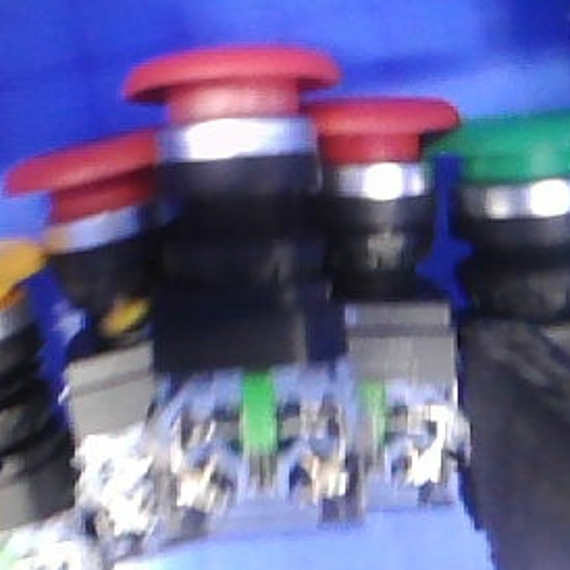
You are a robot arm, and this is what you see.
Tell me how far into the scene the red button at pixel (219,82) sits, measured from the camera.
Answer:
Around 16.8 cm
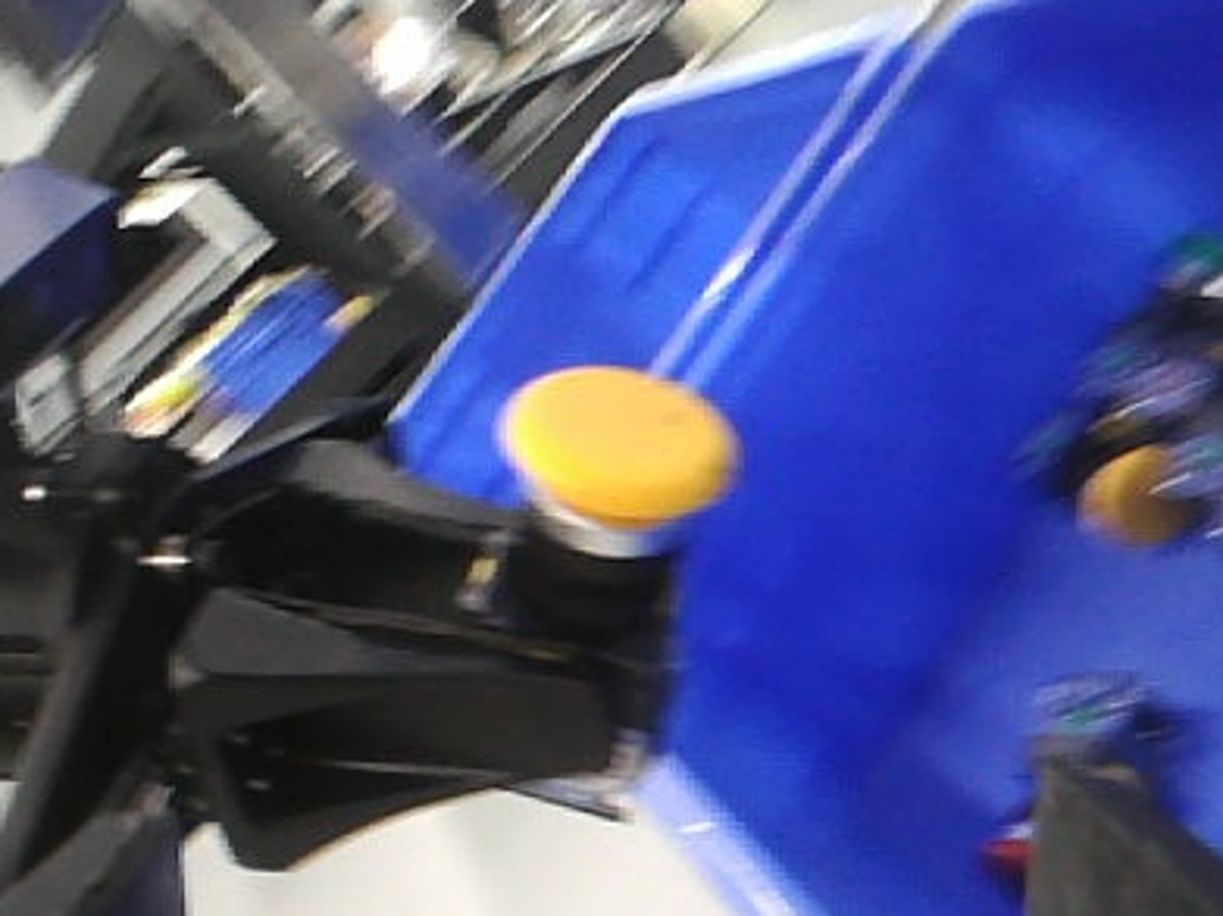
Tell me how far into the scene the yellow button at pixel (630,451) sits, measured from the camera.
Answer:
Around 24.9 cm
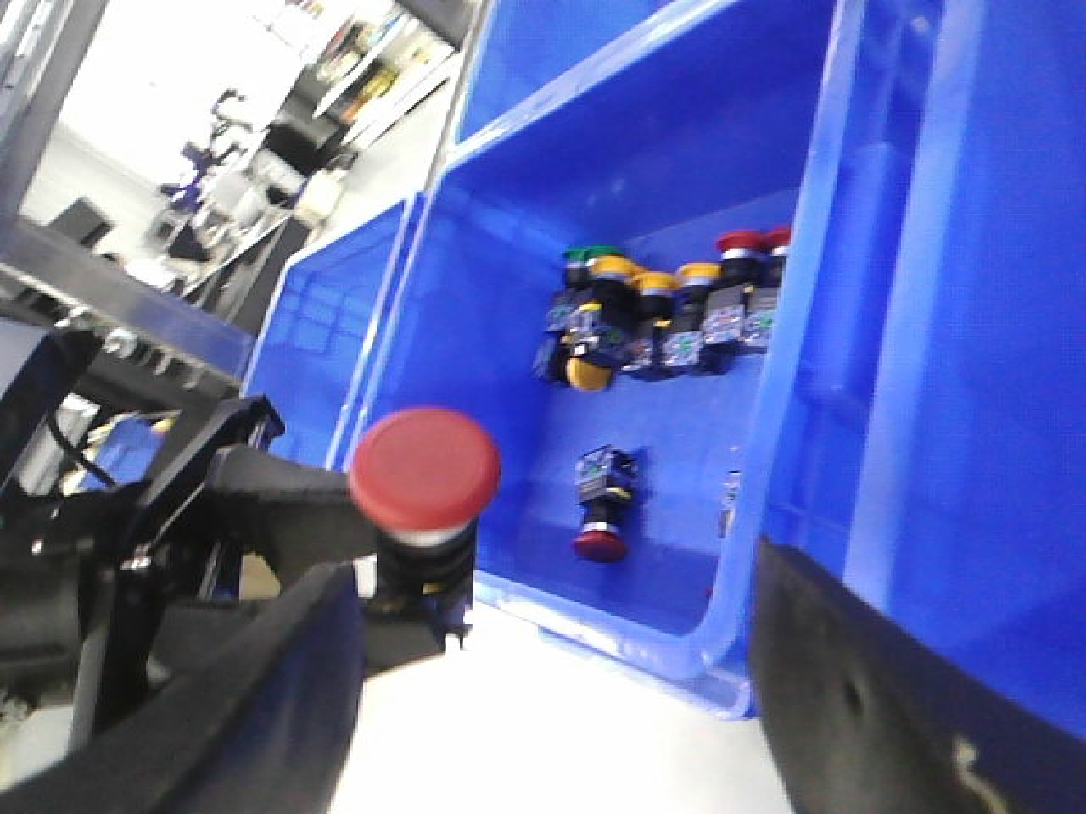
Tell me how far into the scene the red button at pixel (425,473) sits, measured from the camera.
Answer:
Around 20.8 cm
